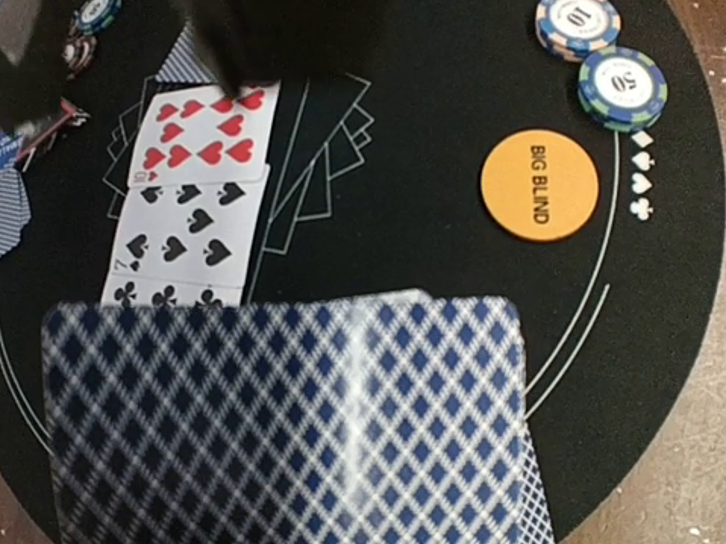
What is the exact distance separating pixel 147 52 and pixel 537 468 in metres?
0.315

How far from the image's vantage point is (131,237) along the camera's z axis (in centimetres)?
24.7

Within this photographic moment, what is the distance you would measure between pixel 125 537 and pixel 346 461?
0.027 meters

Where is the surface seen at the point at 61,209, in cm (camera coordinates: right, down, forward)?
(-18.3, -3.9, 27.3)

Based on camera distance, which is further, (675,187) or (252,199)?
(252,199)

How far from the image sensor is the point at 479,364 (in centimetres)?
6.4

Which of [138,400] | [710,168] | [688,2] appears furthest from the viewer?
[688,2]

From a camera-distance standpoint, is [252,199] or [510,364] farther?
[252,199]

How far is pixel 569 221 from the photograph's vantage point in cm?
19.1

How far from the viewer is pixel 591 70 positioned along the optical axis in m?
0.195

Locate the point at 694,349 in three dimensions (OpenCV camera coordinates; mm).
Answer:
(129, 29, 168)

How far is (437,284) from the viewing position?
20.2 cm

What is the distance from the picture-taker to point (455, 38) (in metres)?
0.228

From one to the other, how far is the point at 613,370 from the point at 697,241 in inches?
2.53

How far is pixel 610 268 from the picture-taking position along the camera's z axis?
0.607 feet

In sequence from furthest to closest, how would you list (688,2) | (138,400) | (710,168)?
(688,2) → (710,168) → (138,400)

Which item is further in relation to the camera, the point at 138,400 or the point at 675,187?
the point at 675,187

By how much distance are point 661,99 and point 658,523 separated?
0.170 metres

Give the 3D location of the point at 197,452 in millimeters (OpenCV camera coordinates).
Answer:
(-18, 20, 52)

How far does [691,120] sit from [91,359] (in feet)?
0.778

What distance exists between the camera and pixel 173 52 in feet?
0.908

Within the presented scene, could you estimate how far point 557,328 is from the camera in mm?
185

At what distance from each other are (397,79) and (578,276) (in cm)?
12.2
